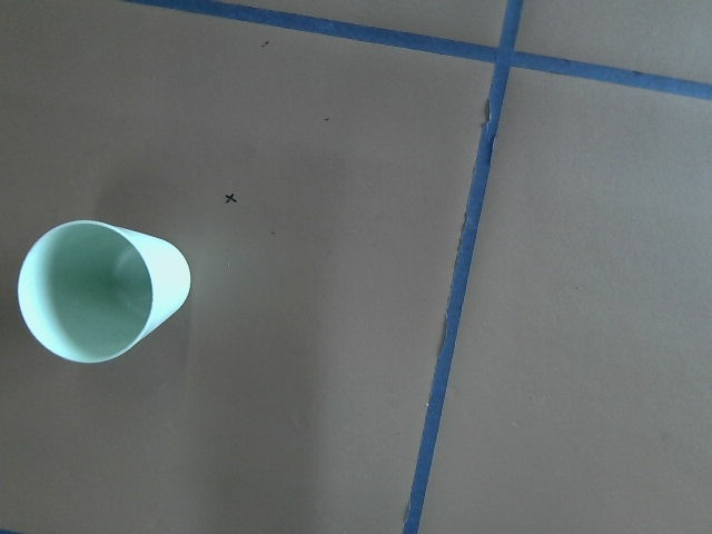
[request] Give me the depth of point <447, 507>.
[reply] About 36.4 cm.
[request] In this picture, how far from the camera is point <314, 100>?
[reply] About 34.7 cm.
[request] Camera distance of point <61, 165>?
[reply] About 35.5 cm.
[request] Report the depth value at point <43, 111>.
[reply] About 35.3 cm.
